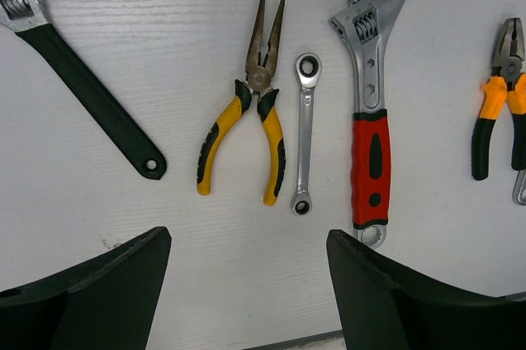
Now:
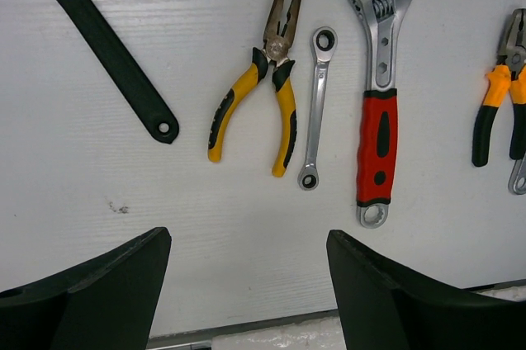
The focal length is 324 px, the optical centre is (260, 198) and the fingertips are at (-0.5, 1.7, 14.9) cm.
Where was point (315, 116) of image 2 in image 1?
[304, 142]
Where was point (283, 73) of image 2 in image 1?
[268, 103]
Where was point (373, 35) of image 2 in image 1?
[358, 57]
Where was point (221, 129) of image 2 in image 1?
[208, 162]
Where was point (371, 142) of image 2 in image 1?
[363, 164]
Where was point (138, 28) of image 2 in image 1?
[118, 69]
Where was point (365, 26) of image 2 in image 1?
[349, 49]
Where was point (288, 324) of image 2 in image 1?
[291, 348]
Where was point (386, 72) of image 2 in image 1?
[375, 93]
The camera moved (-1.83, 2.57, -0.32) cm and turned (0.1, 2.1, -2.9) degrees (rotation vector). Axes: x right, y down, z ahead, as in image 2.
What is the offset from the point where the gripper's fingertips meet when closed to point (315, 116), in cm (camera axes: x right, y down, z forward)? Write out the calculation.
In image 1: (304, 142)
Lens distortion: small
Without the rotation = (304, 142) rotated by (-0.1, -2.1, 2.9) degrees = (295, 145)
Disparity in y = 145 - 116 = 29 px
Pixels from centre = 145 - 198 = -53 px
Depth = (focal length * move down - pixels from centre * move ahead) / disparity = (324 * 2.57 - (-53) * (-0.32)) / 29 = (832.68 - 16.96) / 29 = 815.72 / 29 = 28.1 cm
Right of the camera = (x - centre x) * depth / focal length = (315 - 260) * 28.1 / 324 = 4.8 cm
Down from the camera = (y - centre y) * depth / focal length = (116 - 198) * 28.1 / 324 = -7.1 cm
From the fingertips = (right, down, depth) - fingertips = (4.8, -7.1, 28.1) - (-0.5, 1.7, 14.9) = (5.3, -8.8, 13.2) cm
Would the fingertips close on that exact spot? no
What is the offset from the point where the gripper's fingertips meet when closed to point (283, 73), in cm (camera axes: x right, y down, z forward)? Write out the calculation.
In image 1: (268, 103)
Lens distortion: small
Without the rotation = (268, 103) rotated by (-0.1, -2.1, 2.9) degrees = (261, 104)
Disparity in y = 104 - 73 = 31 px
Pixels from centre = 104 - 198 = -94 px
Depth = (focal length * move down - pixels from centre * move ahead) / disparity = (324 * 2.57 - (-94) * (-0.32)) / 31 = (832.68 - 30.08) / 31 = 802.6 / 31 = 25.9 cm
Right of the camera = (x - centre x) * depth / focal length = (283 - 260) * 25.9 / 324 = 1.8 cm
Down from the camera = (y - centre y) * depth / focal length = (73 - 198) * 25.9 / 324 = -10.0 cm
From the fingertips = (right, down, depth) - fingertips = (1.8, -10.0, 25.9) - (-0.5, 1.7, 14.9) = (2.3, -11.7, 11.0) cm
Would the fingertips close on that exact spot? no
